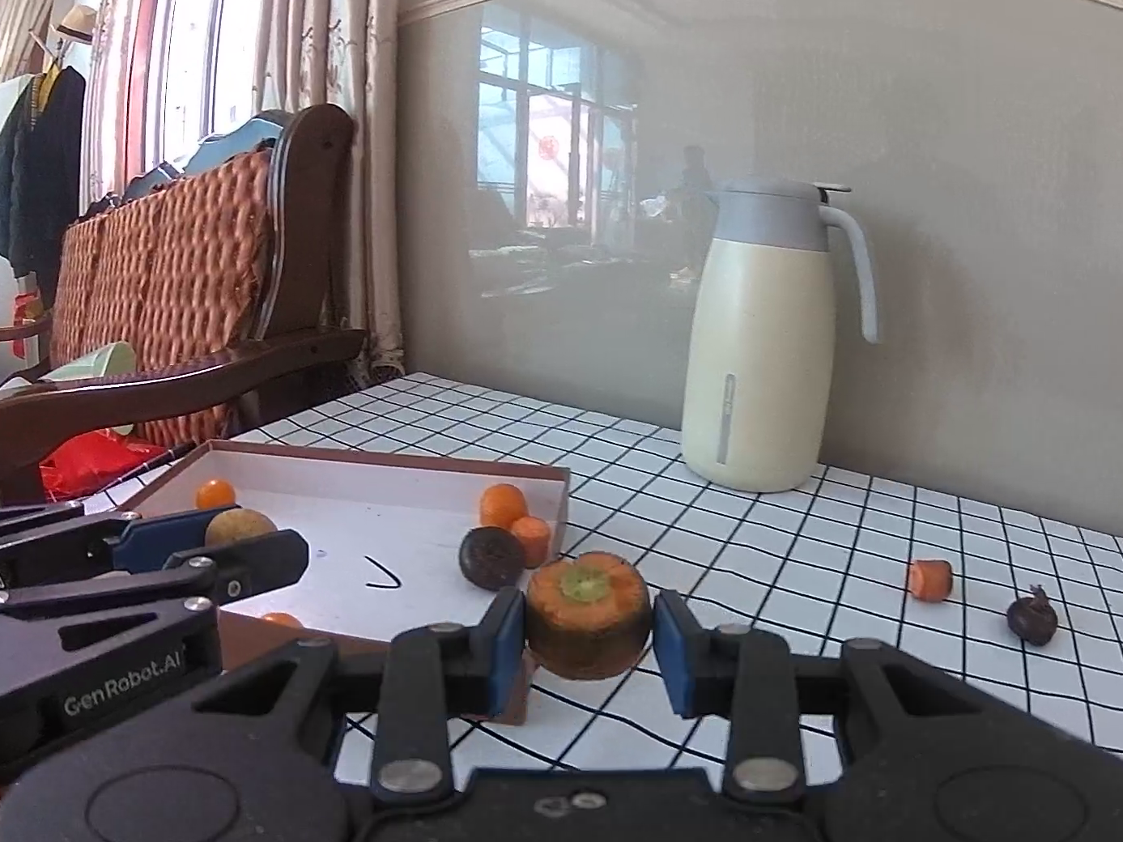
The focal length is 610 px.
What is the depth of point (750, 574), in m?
0.41
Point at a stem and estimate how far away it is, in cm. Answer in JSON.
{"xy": [1040, 595], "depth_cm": 32.3}
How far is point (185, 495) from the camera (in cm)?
42.8
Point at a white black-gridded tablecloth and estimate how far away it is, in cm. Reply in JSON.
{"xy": [848, 559], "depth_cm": 42.7}
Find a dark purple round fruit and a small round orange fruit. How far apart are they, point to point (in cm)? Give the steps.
Dark purple round fruit: at (490, 555), depth ≈ 37.6 cm
Small round orange fruit: at (502, 505), depth ≈ 42.5 cm
Gap in the image plane ≈ 2.8 cm
Depth gap = 42.5 − 37.6 = 4.9 cm
Straight-line distance = √(gap in the image plane² + depth gap²) = √(2.8² + 4.9²) = 5.6 cm
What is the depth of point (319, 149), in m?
0.70
